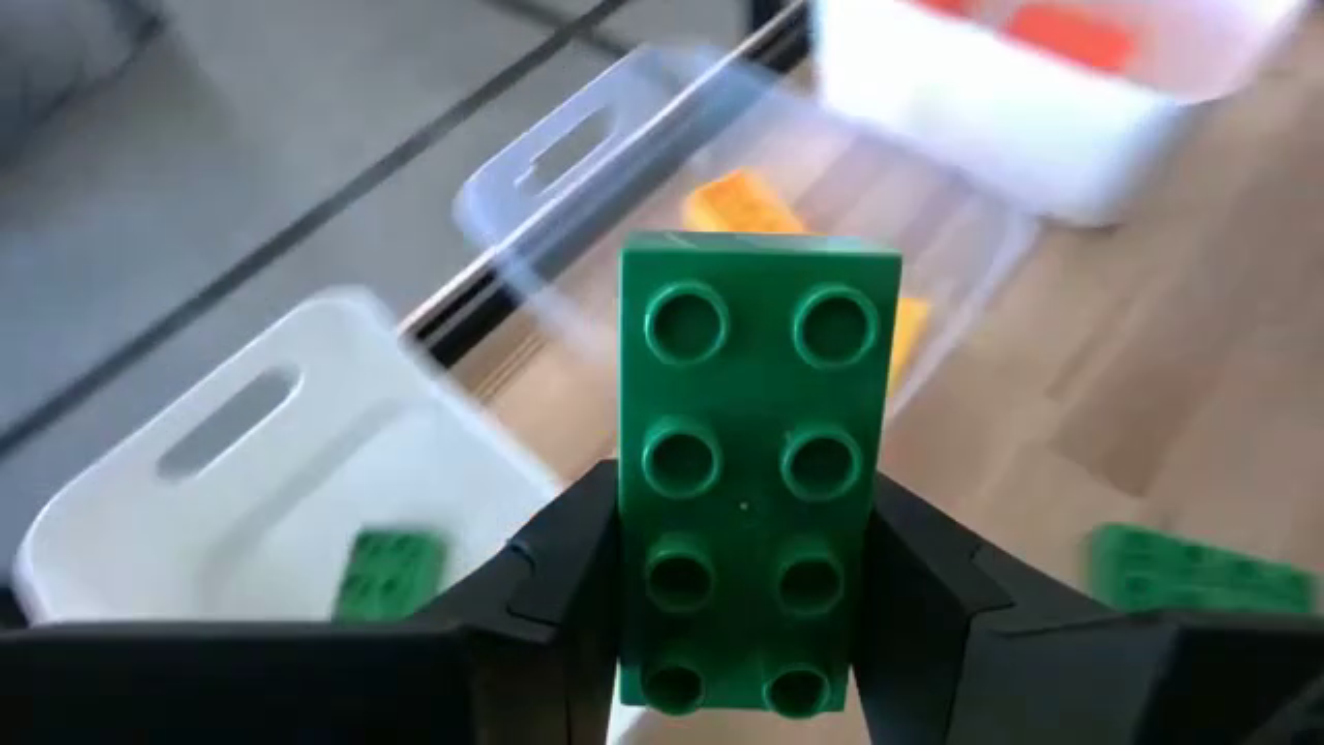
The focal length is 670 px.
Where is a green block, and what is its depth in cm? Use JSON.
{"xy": [756, 311], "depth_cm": 7.5}
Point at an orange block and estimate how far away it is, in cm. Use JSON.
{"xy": [1064, 30], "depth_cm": 37.5}
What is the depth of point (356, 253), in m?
1.454
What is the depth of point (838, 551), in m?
0.083
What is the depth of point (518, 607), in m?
0.062
